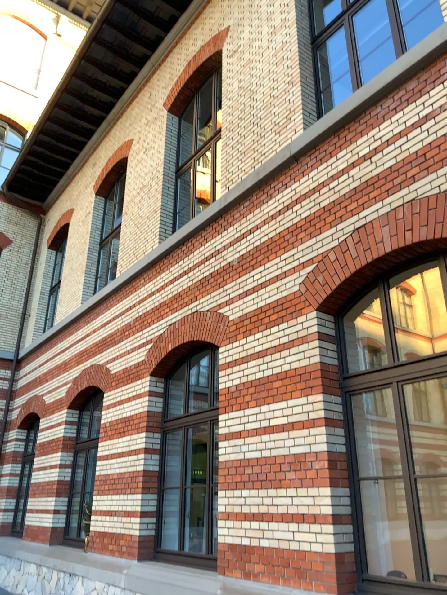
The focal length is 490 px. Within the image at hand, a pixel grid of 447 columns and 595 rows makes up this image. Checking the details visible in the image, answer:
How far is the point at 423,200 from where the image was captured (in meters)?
4.00

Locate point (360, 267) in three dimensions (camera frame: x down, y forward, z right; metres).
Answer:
(-0.21, 4.38, 1.23)

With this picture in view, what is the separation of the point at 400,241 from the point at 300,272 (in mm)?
1093

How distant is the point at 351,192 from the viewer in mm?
4695

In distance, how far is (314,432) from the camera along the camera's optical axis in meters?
4.36

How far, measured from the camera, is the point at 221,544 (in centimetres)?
489

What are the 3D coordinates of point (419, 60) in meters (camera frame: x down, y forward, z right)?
(-2.03, 4.34, 1.73)

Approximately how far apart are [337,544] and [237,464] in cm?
130

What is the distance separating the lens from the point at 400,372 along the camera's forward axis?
408 cm

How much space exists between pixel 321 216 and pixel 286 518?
9.29 ft

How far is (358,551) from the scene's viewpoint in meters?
3.96

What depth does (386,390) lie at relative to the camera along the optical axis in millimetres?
4184

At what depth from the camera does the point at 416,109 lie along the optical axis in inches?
169

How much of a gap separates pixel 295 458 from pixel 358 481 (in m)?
0.57

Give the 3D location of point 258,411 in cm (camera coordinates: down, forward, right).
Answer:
(119, 488, 35)

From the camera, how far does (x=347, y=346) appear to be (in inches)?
182
